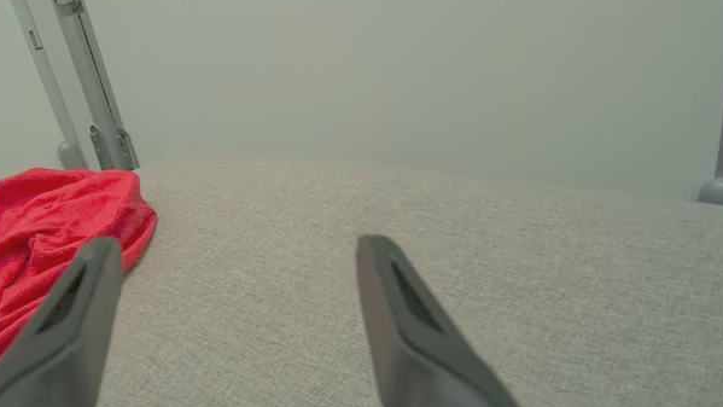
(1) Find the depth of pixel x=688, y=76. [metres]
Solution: Pixel x=688, y=76 sits about 0.663 m away.
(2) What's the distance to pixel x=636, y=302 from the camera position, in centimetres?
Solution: It's about 32.0 cm away.
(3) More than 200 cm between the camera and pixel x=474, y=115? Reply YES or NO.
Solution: NO
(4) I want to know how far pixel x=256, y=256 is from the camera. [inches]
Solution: Around 15.5 in.
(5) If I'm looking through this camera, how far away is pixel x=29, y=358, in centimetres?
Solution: I'd say 7.4 cm.
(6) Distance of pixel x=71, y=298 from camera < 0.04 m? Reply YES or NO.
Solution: NO
